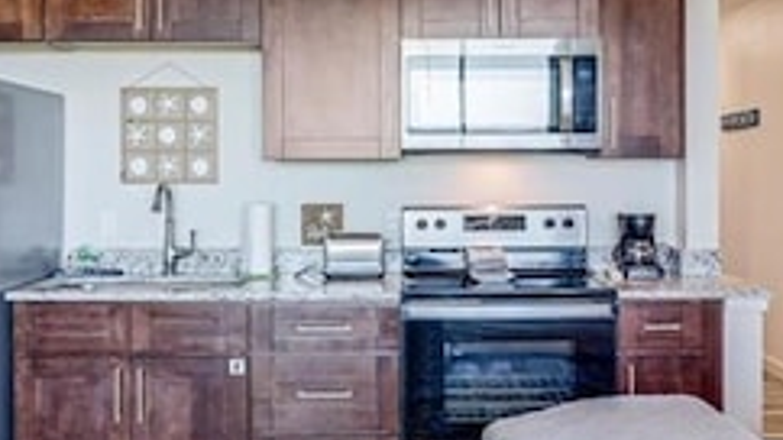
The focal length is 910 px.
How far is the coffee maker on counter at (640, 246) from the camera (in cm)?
380.7
